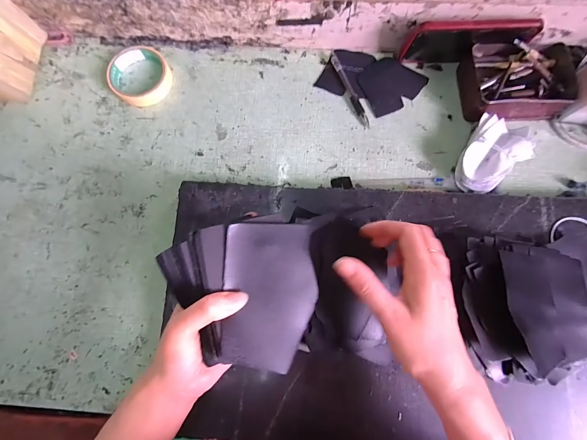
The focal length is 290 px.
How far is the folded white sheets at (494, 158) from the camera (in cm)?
38.6
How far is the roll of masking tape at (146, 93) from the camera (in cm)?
42.4
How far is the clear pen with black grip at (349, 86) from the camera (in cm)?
42.0
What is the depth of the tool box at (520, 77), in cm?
40.7
